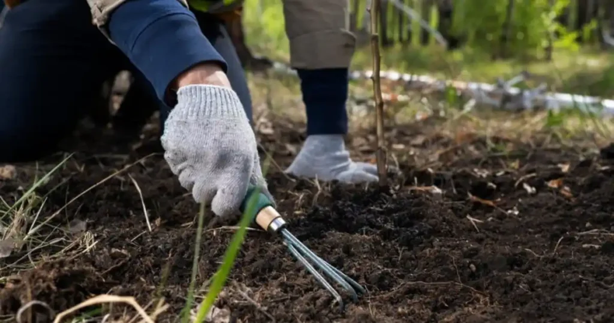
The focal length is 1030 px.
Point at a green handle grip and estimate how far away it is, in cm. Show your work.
Position in the image: (258, 202)
Edge pixels: (239, 210), (266, 196)
Apparent size = √((266 − 239)² + (210 − 196)²) = 30 px
Actual size ≈ 3.6 cm
Depth = focal length × actual size / apparent size = 1030 × 3.6 / 30 = 123.6 cm
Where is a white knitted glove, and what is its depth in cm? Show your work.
Position in the image: (212, 147)
Edge pixels: (192, 84), (234, 212)
Apparent size = √((234 − 192)² + (212 − 84)²) = 135 px
Actual size ≈ 15.6 cm
Depth = focal length × actual size / apparent size = 1030 × 15.6 / 135 = 119.0 cm
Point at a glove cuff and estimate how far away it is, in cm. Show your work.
Position in the image: (207, 103)
Edge pixels: (177, 102), (241, 104)
Apparent size = √((241 − 177)² + (104 − 102)²) = 64 px
Actual size ≈ 7.7 cm
Depth = focal length × actual size / apparent size = 1030 × 7.7 / 64 = 123.9 cm
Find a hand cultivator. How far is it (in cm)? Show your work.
Position in the image: (300, 248)
Edge pixels: (246, 197), (357, 300)
Apparent size = √((357 − 246)² + (300 − 197)²) = 151 px
Actual size ≈ 17.5 cm
Depth = focal length × actual size / apparent size = 1030 × 17.5 / 151 = 119.4 cm
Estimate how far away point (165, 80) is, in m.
1.258
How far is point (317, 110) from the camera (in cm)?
163.5
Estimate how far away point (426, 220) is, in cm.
135.7
